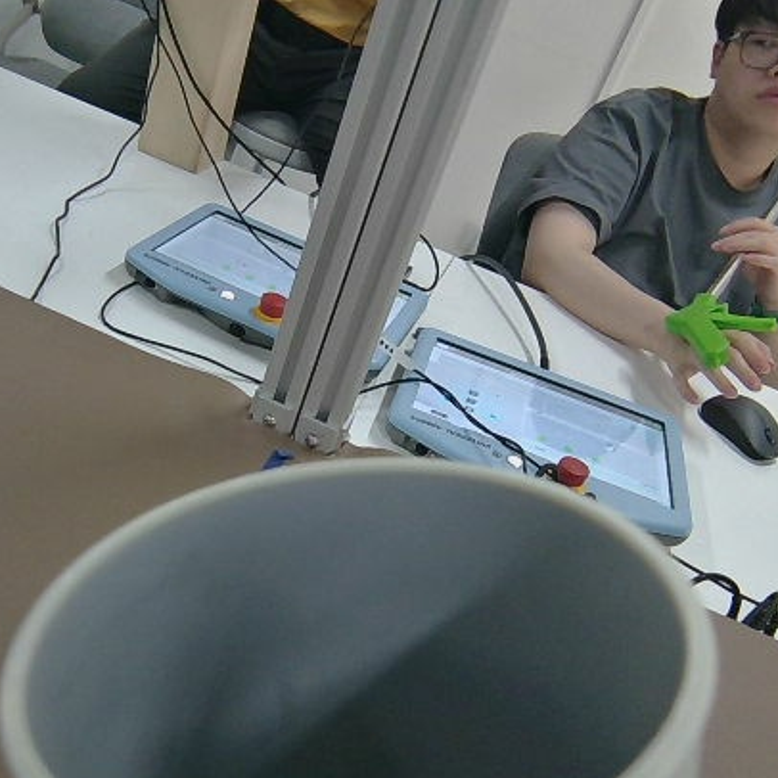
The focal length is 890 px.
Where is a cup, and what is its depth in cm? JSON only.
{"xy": [351, 686], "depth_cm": 15.5}
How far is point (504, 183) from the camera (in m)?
1.47
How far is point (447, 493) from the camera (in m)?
0.13
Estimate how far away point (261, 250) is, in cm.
102.4
